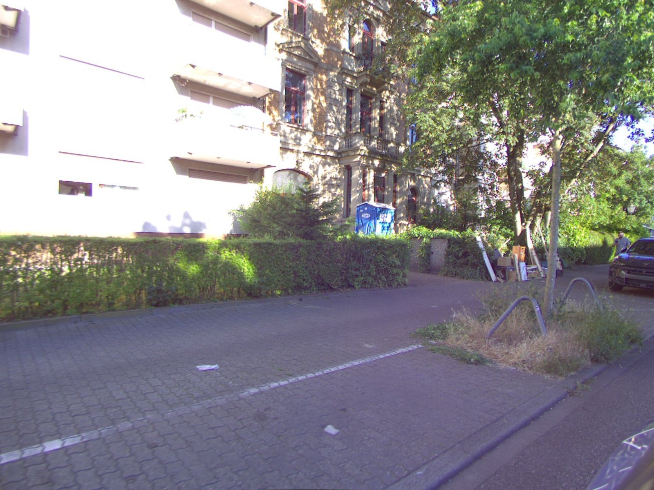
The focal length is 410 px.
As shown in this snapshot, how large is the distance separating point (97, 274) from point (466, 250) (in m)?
11.5

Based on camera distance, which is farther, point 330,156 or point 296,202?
point 330,156

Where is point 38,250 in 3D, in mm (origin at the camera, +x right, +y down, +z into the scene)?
(-3847, 63, 5265)

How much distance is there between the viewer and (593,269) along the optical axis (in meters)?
18.0

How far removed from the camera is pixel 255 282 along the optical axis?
294 inches

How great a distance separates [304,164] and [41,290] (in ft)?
43.4

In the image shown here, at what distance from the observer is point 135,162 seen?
43.0 ft

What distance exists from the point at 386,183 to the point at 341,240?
1100cm

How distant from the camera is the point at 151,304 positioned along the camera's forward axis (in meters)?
6.44

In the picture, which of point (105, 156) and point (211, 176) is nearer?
point (105, 156)

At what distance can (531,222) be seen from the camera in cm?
1530

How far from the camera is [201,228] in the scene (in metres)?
14.6

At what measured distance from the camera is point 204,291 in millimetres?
7163

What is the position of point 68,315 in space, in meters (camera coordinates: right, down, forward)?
(-3.65, 0.95, 5.60)

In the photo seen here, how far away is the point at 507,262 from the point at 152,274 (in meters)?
10.9

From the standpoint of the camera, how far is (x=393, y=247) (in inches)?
405

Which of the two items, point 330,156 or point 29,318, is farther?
point 330,156

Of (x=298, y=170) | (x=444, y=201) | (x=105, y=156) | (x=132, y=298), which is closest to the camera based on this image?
(x=132, y=298)

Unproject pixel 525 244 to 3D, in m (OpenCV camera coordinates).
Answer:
(6.94, -0.01, 14.50)

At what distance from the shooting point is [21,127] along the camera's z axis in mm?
10895

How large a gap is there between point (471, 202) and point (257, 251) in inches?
680

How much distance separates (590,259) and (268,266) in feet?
62.0

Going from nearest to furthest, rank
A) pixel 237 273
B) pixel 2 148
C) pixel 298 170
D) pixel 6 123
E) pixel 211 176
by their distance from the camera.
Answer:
1. pixel 237 273
2. pixel 6 123
3. pixel 2 148
4. pixel 211 176
5. pixel 298 170
